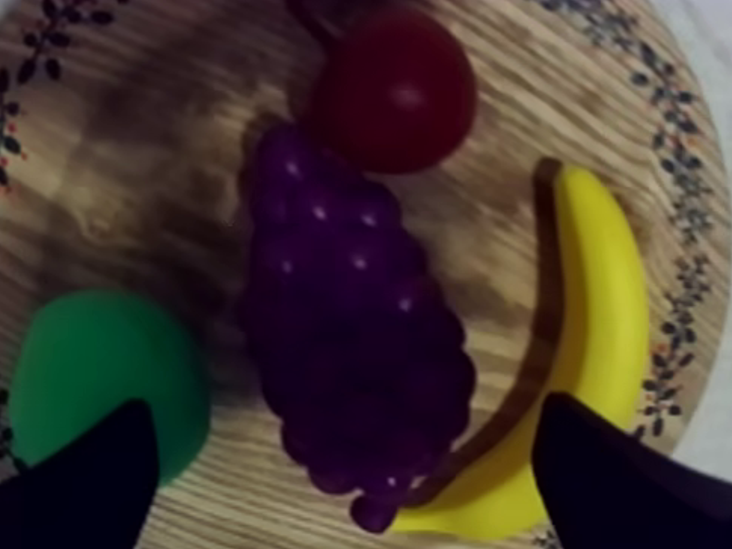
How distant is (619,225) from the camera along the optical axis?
0.185m

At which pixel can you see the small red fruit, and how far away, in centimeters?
(394,88), 14.7 centimeters

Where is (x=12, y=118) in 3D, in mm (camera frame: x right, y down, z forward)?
(-122, -55, 171)

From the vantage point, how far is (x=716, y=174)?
0.204m

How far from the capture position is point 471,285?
214 mm

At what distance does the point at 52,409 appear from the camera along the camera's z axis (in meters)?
0.143

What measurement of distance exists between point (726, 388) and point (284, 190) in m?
0.233

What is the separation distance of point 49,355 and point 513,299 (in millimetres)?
162

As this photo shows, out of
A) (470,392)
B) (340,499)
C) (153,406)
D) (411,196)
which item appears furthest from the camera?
(340,499)

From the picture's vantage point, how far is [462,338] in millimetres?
174

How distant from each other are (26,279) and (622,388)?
21.8 cm

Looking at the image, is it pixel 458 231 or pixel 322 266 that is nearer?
pixel 322 266

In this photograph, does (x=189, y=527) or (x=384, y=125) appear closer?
(x=384, y=125)

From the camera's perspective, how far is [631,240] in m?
0.186

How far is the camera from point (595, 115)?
197 millimetres

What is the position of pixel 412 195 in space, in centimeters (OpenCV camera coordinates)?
(1.6, -2.8, 20.3)

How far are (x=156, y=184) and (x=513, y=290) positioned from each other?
13.6 centimetres

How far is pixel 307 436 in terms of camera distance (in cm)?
16.6
